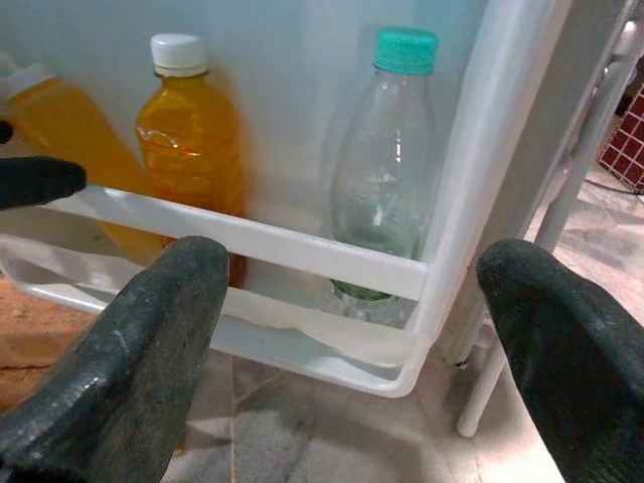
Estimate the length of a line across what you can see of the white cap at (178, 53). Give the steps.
Actual span ≈ 2.0 cm
Edge pixels: (178, 34), (178, 75)
Span in pixels = 75 - 34 = 41 px
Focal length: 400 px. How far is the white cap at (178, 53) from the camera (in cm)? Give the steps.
Distance from the camera = focal length * actual span / span in pixels = 400 * 2.0 / 41 = 19.5 cm
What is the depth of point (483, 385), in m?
0.53
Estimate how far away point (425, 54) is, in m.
0.18
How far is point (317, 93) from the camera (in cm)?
23.5
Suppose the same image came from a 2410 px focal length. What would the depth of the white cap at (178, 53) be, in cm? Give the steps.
Distance from the camera = focal length * actual span / span in pixels = 2410 * 2.0 / 41 = 117.6 cm
